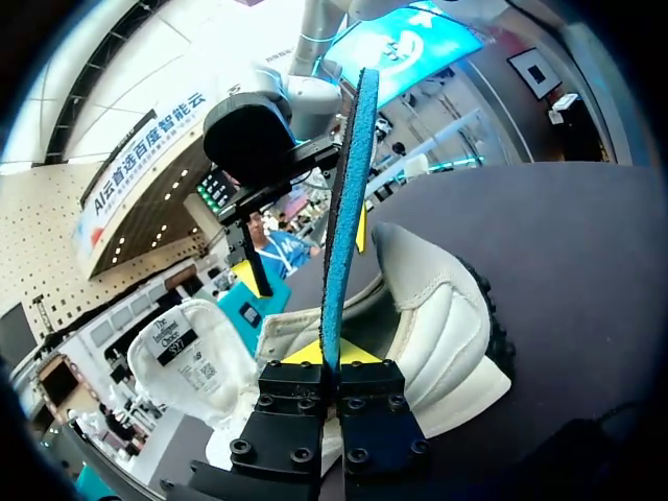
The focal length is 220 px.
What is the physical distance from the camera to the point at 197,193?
6500 mm

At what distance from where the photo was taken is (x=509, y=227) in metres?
0.20

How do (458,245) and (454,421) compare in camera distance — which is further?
(458,245)

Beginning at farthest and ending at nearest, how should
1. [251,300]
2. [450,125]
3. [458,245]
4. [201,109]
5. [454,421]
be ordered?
[201,109]
[450,125]
[251,300]
[458,245]
[454,421]

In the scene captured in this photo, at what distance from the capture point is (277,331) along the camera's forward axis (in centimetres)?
13.8

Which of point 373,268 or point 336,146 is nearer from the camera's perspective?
point 336,146

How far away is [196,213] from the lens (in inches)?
253.19

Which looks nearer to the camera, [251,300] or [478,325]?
[478,325]

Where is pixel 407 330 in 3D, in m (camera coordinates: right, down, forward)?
(0.034, 0.034, 0.092)

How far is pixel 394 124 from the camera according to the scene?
4.02 metres

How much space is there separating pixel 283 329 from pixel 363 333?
0.173 feet

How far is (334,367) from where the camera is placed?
0.287ft

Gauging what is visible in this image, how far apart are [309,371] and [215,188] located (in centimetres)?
780.4

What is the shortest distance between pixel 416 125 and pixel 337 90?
4.23 meters

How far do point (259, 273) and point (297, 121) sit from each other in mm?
249

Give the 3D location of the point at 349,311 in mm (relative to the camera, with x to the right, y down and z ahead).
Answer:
(12, 37, 145)

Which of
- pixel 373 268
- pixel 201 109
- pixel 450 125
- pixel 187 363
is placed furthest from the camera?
pixel 201 109

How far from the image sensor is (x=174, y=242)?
20.417ft

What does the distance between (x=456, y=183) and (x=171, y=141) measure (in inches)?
280.44

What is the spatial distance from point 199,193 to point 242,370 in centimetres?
807.7

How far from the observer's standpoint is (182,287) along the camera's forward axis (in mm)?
5798

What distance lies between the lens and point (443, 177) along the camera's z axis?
0.57 metres

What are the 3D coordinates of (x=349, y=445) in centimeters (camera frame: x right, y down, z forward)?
(0.5, 5.4, 4.6)
